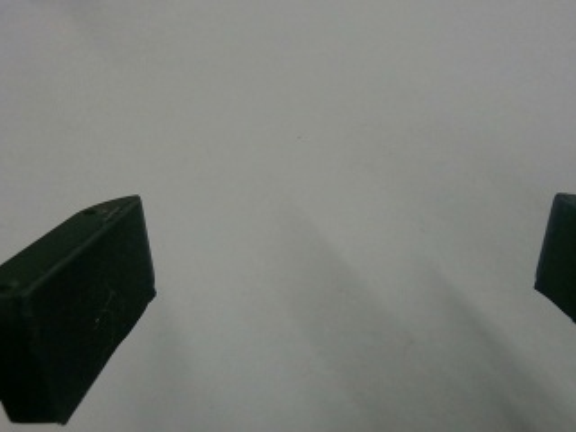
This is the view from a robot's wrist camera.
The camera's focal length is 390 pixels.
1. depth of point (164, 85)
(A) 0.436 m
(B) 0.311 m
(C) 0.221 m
C
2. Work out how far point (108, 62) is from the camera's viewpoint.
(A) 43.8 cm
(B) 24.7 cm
B
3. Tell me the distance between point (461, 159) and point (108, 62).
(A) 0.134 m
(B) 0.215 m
B
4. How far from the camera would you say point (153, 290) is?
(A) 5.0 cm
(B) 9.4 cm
B
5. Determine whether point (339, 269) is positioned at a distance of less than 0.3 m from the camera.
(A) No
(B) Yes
B
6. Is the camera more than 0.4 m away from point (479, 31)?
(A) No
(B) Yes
A
